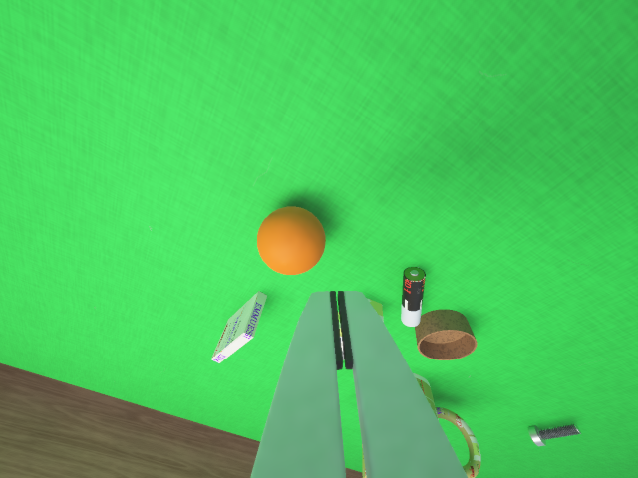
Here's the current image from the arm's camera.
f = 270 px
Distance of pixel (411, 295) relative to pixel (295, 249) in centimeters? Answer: 9.4
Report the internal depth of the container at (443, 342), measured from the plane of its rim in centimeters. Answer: 1.4
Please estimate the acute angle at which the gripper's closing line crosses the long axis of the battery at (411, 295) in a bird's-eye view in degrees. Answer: 81
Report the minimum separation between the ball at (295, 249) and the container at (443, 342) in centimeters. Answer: 10.8
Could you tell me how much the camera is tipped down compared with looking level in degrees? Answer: 52
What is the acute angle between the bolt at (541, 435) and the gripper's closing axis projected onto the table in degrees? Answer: 51
